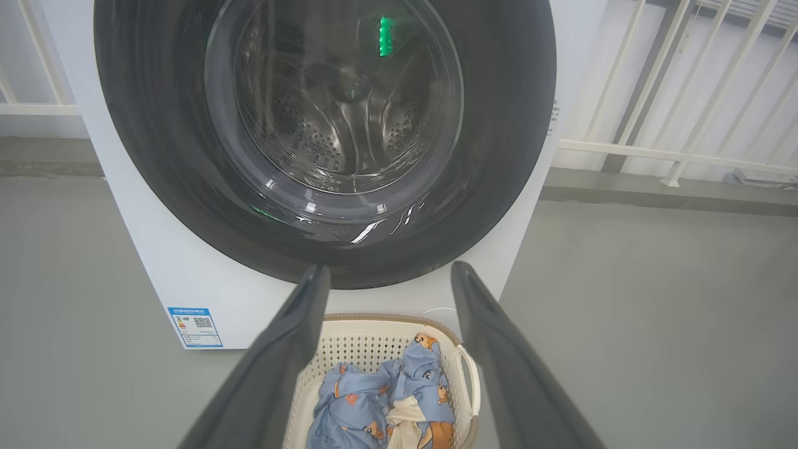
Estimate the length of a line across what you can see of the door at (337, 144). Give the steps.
Actual span ≈ 47.4 cm
Endpoints: (124, 144), (542, 144)
Apparent span = 542 − 124 = 418 px
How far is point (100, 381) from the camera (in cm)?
50.9
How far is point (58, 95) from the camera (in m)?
0.973
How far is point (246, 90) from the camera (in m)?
0.371
